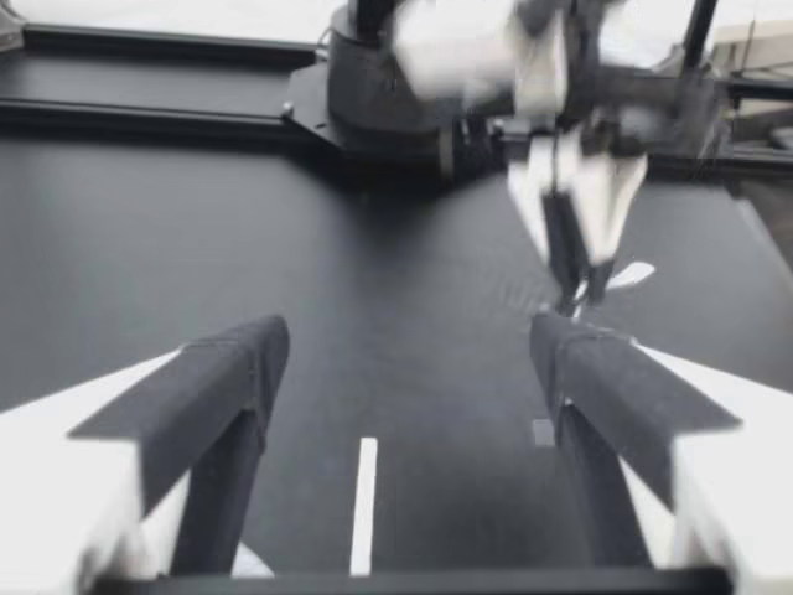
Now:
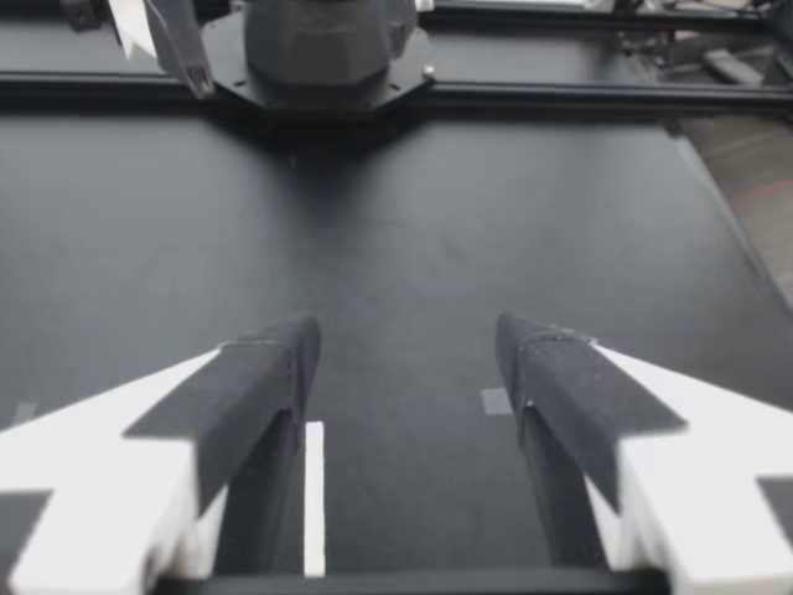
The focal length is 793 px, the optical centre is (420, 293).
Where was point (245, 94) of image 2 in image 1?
[324, 135]
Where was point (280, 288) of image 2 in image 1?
[345, 313]
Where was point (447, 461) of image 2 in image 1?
[494, 484]
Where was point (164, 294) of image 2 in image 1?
[236, 311]
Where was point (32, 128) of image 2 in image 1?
[129, 157]
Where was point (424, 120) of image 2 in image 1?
[491, 169]
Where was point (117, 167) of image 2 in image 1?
[202, 196]
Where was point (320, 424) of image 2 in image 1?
[374, 441]
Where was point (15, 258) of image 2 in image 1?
[104, 270]
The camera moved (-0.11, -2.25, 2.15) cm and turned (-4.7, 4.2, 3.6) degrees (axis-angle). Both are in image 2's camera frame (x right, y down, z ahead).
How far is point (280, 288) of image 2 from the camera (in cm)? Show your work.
Same point in image 1: (345, 313)
Lens distortion: small
Without the rotation = (345, 313) rotated by (4.7, -4.2, -3.6) degrees = (285, 254)
Shift in y = 254 - 288 = -34 px
Pixels from centre = 254 - 293 = -39 px
Depth = (focal length * move down - pixels from centre * move ahead) / shift = (793 * (-2.25) - (-39) * 2.15) / (-34) = (-1784.25 - (-83.85)) / (-34) = -1700.4 / (-34) = 50.0 cm
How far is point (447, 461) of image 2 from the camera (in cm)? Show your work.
Same point in image 1: (494, 484)
Lens distortion: small
Without the rotation = (494, 484) rotated by (4.7, -4.2, -3.6) degrees = (445, 413)
Shift in y = 413 - 461 = -48 px
Pixels from centre = 413 - 293 = 120 px
Depth = (focal length * move down - pixels from centre * move ahead) / shift = (793 * (-2.25) - 120 * 2.15) / (-48) = (-1784.25 - 258) / (-48) = -2042.25 / (-48) = 42.5 cm
